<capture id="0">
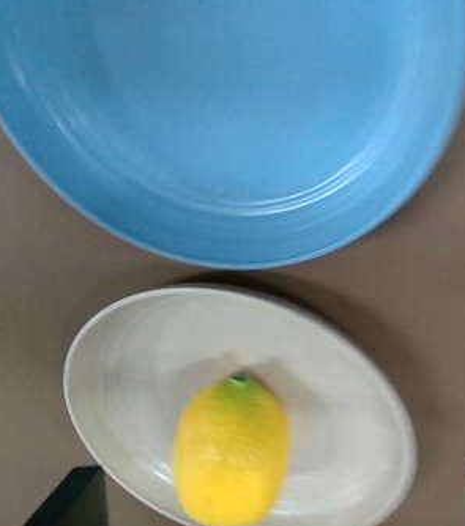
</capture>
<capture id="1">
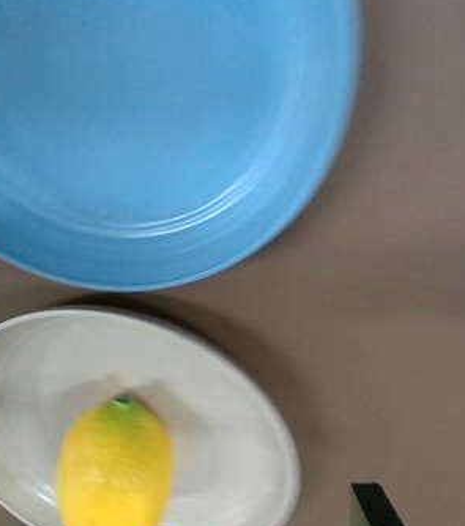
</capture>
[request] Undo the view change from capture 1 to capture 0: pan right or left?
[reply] right
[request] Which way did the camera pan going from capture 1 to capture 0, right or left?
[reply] left
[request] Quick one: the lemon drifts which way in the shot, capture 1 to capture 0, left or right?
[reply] right
